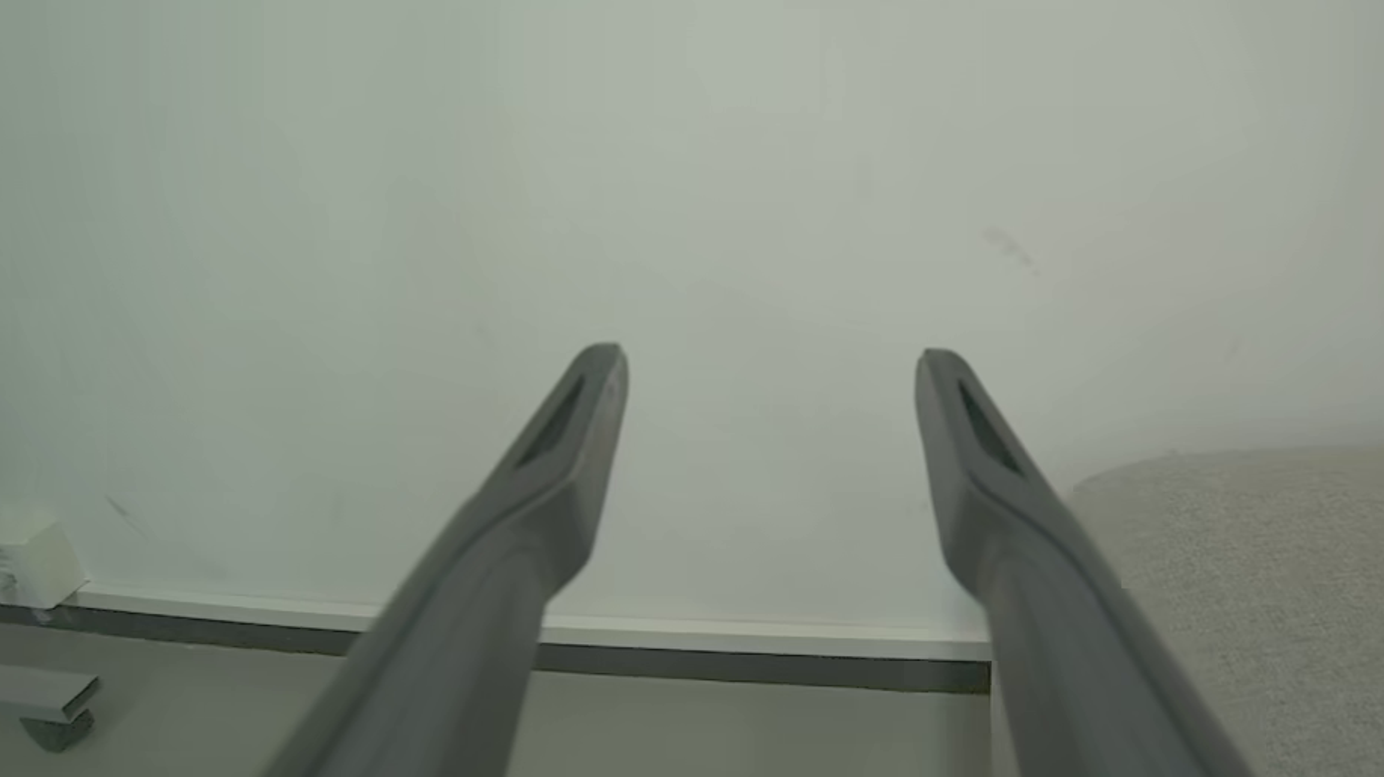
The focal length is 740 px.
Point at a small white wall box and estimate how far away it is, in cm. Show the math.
Location: (29, 562)
Opposite edges: (2, 516), (52, 607)
Apparent size = √((52 - 2)² + (607 - 516)²) = 104 px
True size ≈ 11.6 cm
Distance from the camera = focal length × true size / apparent size = 740 × 11.6 / 104 = 82.5 cm
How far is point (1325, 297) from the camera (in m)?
0.52
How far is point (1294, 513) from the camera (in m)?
0.36
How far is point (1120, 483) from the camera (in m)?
0.44
